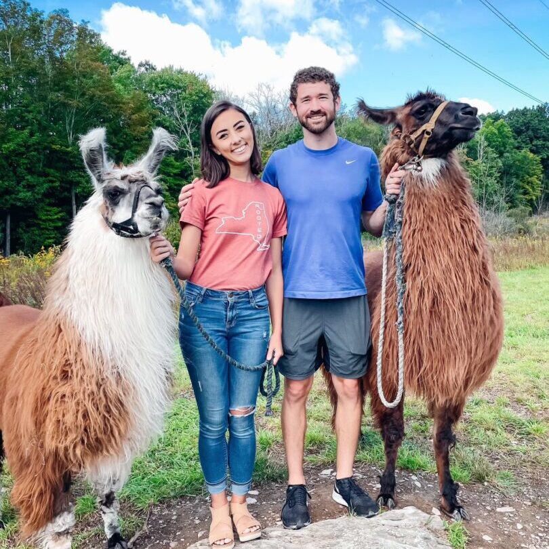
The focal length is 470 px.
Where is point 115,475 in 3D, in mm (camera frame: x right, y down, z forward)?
(-770, 973, 2281)

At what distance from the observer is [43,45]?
23.6 m

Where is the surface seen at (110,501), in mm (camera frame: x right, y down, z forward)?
(-853, 1180, 2445)

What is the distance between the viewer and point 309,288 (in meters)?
2.47

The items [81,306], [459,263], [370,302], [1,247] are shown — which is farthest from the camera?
[1,247]

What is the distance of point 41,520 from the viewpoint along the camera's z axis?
2.11 m

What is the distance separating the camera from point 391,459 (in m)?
2.76

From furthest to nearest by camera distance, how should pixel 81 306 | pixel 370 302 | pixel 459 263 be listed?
pixel 370 302
pixel 459 263
pixel 81 306

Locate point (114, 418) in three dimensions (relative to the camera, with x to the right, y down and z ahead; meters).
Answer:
(-0.70, 0.63, 2.06)

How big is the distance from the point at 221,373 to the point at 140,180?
0.98 meters

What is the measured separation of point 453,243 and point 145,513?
236 centimetres

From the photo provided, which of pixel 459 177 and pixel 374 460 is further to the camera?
pixel 374 460

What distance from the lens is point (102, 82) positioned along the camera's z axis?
24188 mm

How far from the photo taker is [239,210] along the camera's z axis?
2.28 m

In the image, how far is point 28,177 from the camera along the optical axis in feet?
69.7

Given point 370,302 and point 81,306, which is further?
point 370,302

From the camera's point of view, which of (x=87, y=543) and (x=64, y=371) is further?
(x=87, y=543)

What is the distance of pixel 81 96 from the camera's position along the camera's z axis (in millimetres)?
23922

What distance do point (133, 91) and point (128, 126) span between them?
329 cm

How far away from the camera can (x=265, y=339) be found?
2.35 m

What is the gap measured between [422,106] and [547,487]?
99.4 inches

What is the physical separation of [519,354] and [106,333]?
5.49 metres

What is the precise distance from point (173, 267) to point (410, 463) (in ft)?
7.27
